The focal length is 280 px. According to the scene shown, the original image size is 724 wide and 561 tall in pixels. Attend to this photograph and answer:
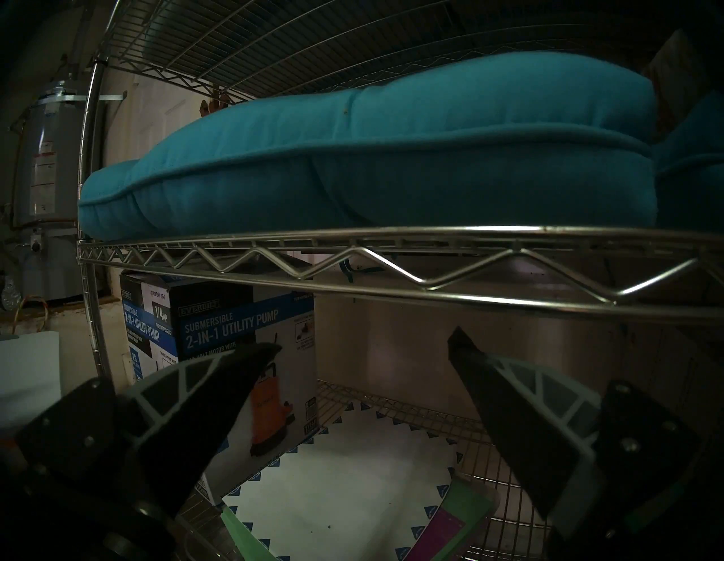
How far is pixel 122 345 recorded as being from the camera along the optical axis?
62.02 inches

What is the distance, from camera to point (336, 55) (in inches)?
19.20

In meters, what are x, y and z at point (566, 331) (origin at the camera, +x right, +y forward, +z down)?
(0.401, 0.485, 0.111)

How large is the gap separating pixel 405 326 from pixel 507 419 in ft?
1.909

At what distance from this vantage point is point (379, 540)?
0.263m

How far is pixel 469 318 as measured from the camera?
1.884 feet

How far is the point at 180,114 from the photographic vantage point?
110.3 centimetres

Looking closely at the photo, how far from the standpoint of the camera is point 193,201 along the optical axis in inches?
6.19

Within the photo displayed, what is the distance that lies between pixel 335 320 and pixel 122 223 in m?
0.567

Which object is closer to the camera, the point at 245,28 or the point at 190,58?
the point at 245,28

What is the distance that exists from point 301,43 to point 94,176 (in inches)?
16.37

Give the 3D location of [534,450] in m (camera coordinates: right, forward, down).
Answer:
(0.045, 0.062, 0.046)

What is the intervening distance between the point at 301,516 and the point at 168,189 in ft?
1.253

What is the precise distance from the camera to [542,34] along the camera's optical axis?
36.8 centimetres

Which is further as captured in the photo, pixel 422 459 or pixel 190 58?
pixel 190 58

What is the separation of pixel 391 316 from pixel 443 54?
564 mm

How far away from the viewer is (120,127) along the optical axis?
4.664ft

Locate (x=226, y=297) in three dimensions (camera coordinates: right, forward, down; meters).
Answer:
(-0.168, 0.340, 0.030)

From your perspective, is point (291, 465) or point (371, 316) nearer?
point (291, 465)

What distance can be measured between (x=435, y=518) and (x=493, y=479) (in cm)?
17.2

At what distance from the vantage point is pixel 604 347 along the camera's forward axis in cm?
44.7

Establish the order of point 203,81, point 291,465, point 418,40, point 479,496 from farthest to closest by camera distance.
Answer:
point 203,81
point 418,40
point 291,465
point 479,496

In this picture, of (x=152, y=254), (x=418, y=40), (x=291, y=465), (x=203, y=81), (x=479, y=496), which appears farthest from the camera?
(x=203, y=81)
